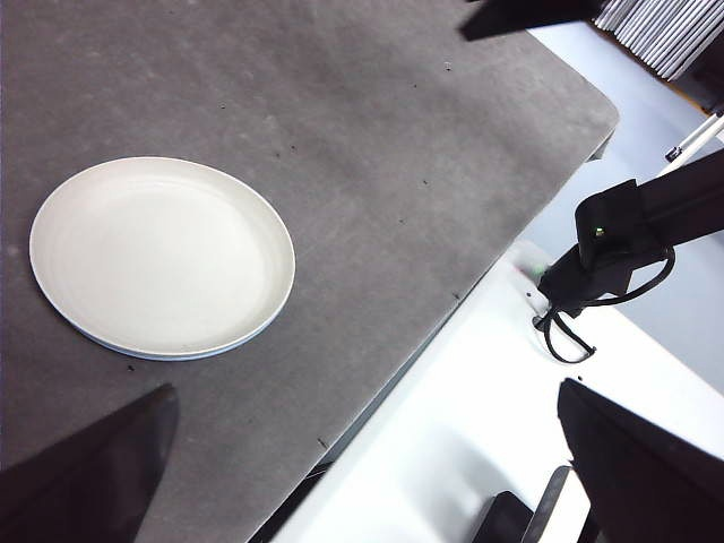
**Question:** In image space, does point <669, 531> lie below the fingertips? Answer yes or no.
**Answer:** yes

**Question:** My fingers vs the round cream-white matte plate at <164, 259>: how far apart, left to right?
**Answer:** left by 182 mm

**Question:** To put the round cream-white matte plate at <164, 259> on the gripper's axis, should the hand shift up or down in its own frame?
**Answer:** down

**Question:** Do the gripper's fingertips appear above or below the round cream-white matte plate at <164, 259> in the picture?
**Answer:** below

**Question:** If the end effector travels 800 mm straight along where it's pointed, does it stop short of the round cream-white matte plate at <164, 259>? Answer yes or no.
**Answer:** no

